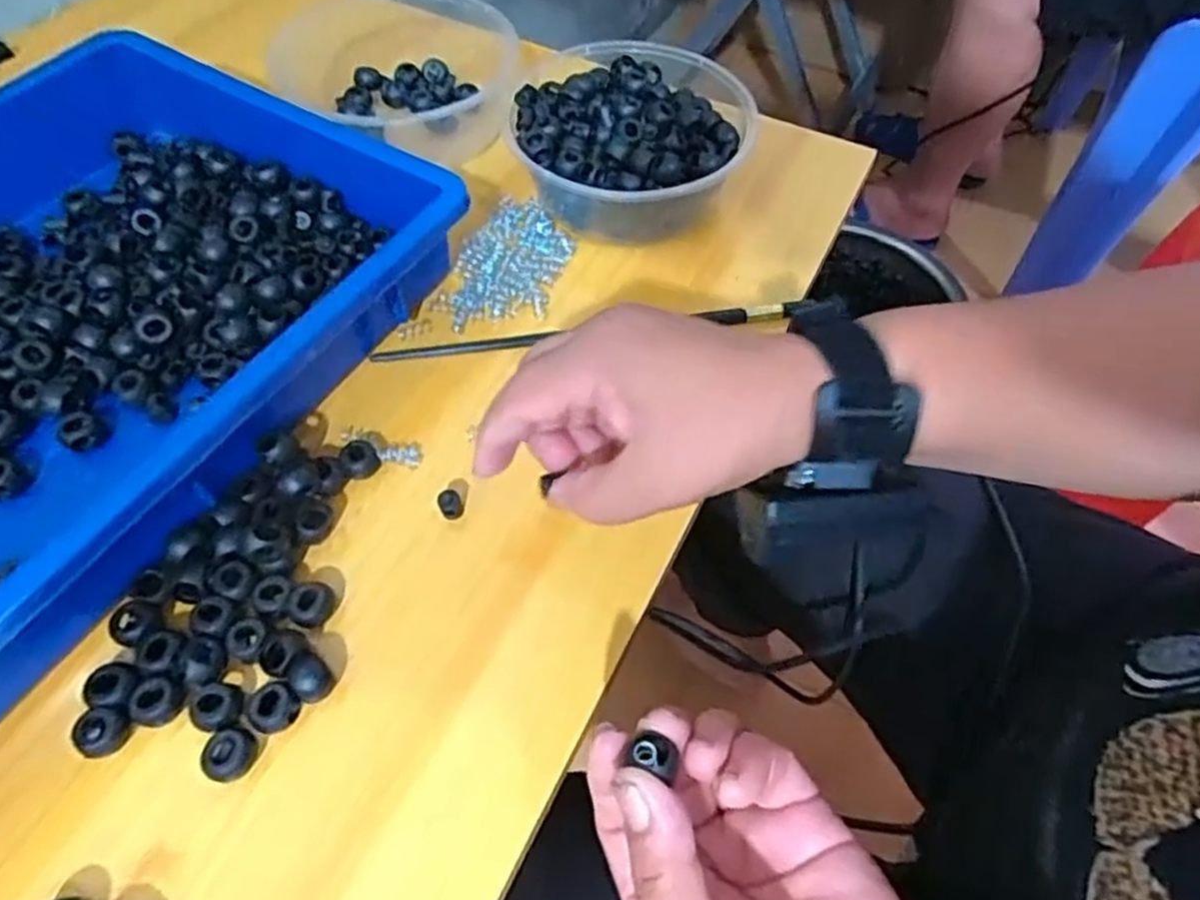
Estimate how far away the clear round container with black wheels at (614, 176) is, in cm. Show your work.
Endpoints: (510, 129), (754, 129)
Real size ≈ 14.1 cm
Apparent size = 754 - 510 = 244 px
Focal length ≈ 750 px
Distance from the camera = focal length * real size / apparent size = 750 * 14.1 / 244 = 43.3 cm
